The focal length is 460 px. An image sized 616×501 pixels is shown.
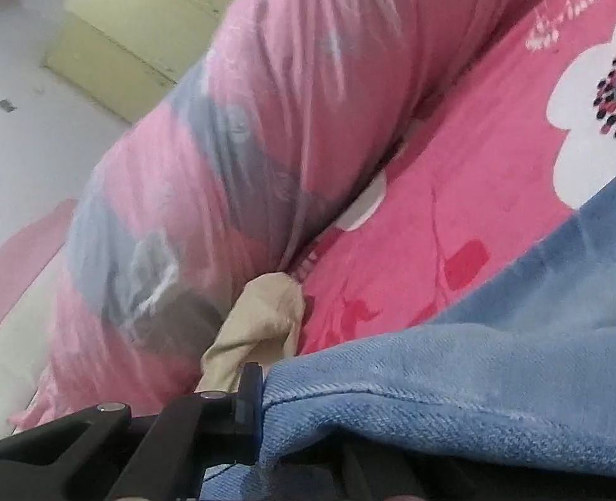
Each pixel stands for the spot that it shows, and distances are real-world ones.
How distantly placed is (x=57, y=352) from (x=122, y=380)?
11.3 centimetres

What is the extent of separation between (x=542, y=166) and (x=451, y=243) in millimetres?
105

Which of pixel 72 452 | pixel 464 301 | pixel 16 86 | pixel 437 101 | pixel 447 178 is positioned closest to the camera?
pixel 72 452

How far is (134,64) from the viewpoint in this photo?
75.62 inches

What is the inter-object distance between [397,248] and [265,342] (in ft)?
0.582

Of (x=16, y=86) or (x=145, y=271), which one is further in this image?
(x=16, y=86)

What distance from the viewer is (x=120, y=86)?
6.591 ft

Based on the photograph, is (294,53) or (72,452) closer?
(72,452)

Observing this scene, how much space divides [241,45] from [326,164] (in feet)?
0.596

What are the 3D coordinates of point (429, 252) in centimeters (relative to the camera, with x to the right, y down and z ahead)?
(11.1, 0.2, 42.2)

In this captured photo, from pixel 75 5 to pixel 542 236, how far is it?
7.198 ft

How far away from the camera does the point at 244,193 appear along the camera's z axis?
0.576 m

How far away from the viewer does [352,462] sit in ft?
0.238

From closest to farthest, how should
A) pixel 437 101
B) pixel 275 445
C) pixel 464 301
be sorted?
pixel 275 445 < pixel 464 301 < pixel 437 101

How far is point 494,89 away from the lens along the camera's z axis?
47.5 cm

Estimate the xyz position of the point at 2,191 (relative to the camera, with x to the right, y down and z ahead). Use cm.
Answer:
(-107.3, -21.7, 140.4)

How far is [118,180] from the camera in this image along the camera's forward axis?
604mm

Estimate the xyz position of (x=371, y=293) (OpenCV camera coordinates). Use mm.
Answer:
(64, 42, 470)

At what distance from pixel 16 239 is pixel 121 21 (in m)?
1.119

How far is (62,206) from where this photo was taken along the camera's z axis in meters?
1.486

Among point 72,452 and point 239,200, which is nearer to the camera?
point 72,452

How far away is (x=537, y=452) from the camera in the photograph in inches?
2.46

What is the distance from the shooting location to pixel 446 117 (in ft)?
1.754
